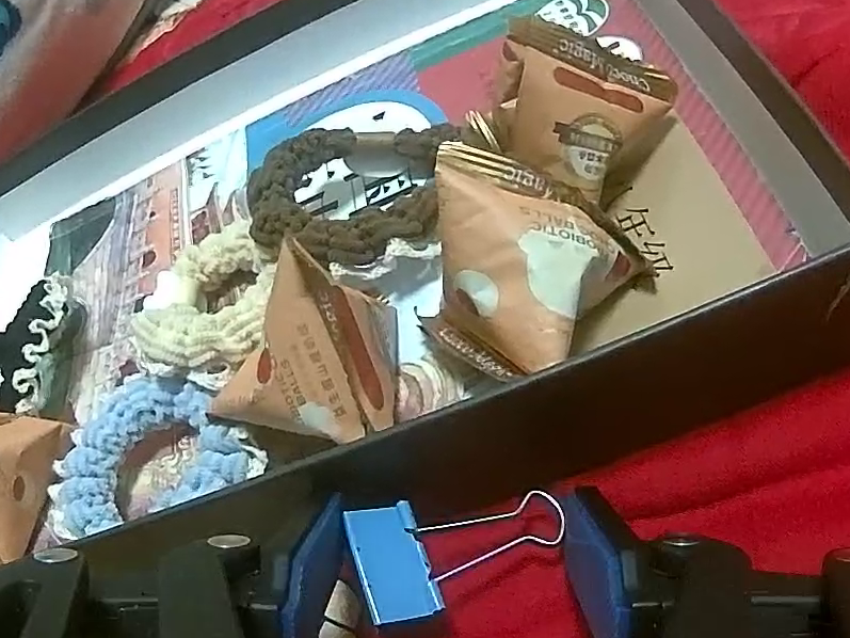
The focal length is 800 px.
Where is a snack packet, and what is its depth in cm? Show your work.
Position in the image: (321, 375)
Opposite edges: (294, 432), (356, 291)
Size in pixels = √((356 - 294)² + (432 - 291)²) = 154 px
Physical size ≈ 3.6 cm
Depth = focal length × physical size / size in pixels = 800 × 3.6 / 154 = 18.7 cm
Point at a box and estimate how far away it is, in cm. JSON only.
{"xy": [138, 158], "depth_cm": 32.9}
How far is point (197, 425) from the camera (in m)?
0.211
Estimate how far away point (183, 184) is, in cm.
30.6
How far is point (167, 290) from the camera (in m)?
0.243
